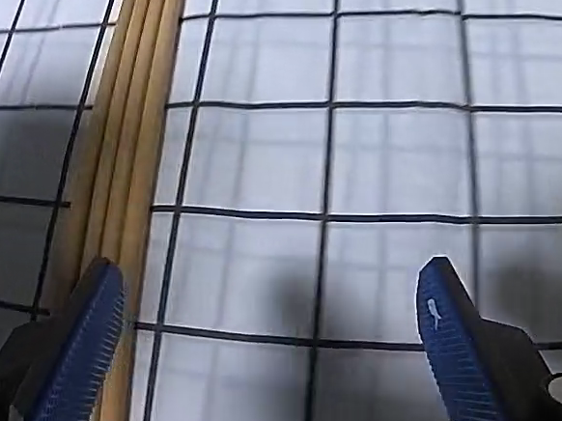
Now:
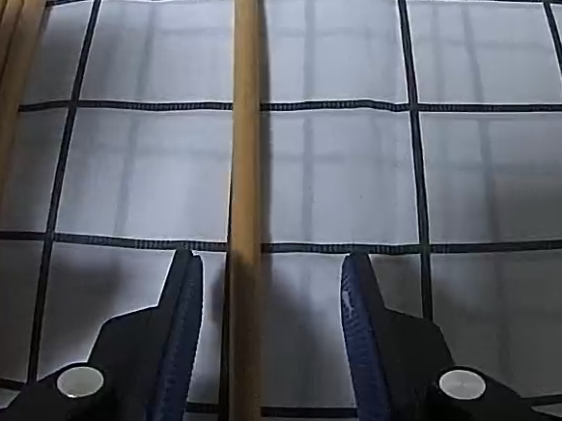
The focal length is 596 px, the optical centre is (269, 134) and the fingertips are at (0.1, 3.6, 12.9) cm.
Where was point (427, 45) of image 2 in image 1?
[490, 161]
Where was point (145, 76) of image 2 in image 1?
[241, 187]
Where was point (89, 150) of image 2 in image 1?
[191, 252]
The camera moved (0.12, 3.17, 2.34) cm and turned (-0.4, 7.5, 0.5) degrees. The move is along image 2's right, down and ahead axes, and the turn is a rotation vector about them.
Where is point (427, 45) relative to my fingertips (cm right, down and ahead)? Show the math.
Match in image 1: (490, 161)
Lens distortion: small
Corrected for the turn = (490, 161) rotated by (0.4, -7.5, -0.5) degrees = (405, 154)
Parallax in y = 154 − 45 = 109 px
Pixels from centre = 154 − 134 = 20 px
Depth = (focal length × move down − pixels from centre × move ahead) / parallax = (596 × 3.17 − 20 × 2.34) / 109 = (1889.32 − 46.8) / 109 = 1842.52 / 109 = 16.9 cm
Right of the camera = (x − centre x) × depth / focal length = (427 − 269) × 16.9 / 596 = 4.5 cm
Down from the camera = (y − centre y) × depth / focal length = (45 − 134) × 16.9 / 596 = -2.5 cm
Offset = (right, down, depth) − fingertips = (4.5, -2.5, 16.9) − (0.1, 3.6, 12.9) = (4.4, -6.1, 4.0) cm
Between the fingers? no
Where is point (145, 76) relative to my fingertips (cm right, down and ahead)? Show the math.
Match in image 1: (241, 187)
Lens distortion: small
Corrected for the turn = (241, 187) rotated by (0.4, -7.5, -0.5) degrees = (162, 184)
Parallax in y = 184 − 76 = 108 px
Pixels from centre = 184 − 134 = 50 px
Depth = (focal length × move down − pixels from centre × move ahead) / parallax = (596 × 3.17 − 50 × 2.34) / 108 = (1889.32 − 117) / 108 = 1772.32 / 108 = 16.4 cm
Right of the camera = (x − centre x) × depth / focal length = (145 − 269) × 16.4 / 596 = -3.4 cm
Down from the camera = (y − centre y) × depth / focal length = (76 − 134) × 16.4 / 596 = -1.6 cm
Offset = (right, down, depth) − fingertips = (-3.4, -1.6, 16.4) − (0.1, 3.6, 12.9) = (-3.5, -5.2, 3.5) cm
Between the fingers? no
